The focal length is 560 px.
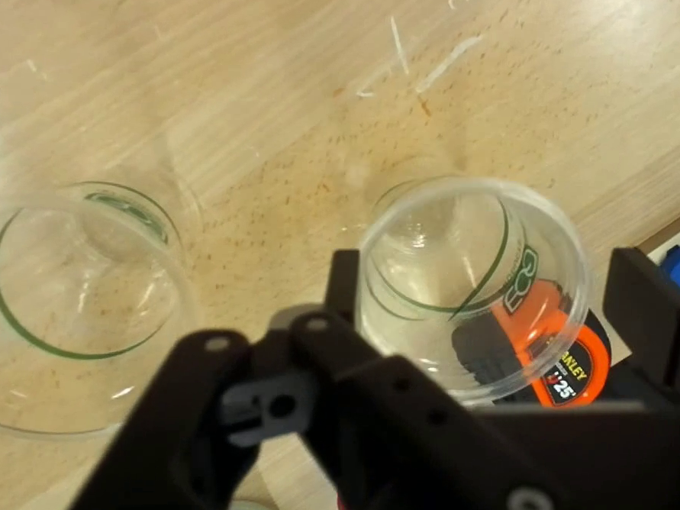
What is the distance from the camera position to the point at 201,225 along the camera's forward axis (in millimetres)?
304

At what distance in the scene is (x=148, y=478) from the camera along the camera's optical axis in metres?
0.083

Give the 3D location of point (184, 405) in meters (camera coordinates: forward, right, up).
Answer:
(0.098, -0.026, -0.025)

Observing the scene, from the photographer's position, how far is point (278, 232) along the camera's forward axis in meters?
0.309

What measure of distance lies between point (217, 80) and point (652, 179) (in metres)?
0.251

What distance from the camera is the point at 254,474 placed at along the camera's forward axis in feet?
1.257

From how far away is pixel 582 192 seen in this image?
1.030 ft

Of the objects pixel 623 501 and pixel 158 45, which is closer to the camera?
pixel 623 501

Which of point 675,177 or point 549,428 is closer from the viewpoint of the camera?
point 549,428

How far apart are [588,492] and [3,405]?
1.148 ft

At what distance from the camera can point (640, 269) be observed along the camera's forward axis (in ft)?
0.471

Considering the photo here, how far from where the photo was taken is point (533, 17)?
0.270 m

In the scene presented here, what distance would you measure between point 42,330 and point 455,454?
30.3 centimetres

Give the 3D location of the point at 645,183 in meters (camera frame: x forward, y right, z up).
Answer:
(0.315, 0.182, 0.043)

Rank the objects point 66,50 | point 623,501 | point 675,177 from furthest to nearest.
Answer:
point 675,177
point 66,50
point 623,501

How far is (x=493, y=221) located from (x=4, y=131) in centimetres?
24.6

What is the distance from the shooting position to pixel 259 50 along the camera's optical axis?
269 millimetres

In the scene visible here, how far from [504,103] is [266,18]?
127 millimetres

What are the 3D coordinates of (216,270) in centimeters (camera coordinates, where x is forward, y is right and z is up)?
(31.5, -6.7, -0.8)

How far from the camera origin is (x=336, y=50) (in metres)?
0.271

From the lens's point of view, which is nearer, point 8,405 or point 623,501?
point 623,501

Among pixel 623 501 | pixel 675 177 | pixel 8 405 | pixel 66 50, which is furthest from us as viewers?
pixel 8 405

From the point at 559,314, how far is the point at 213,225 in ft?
0.615
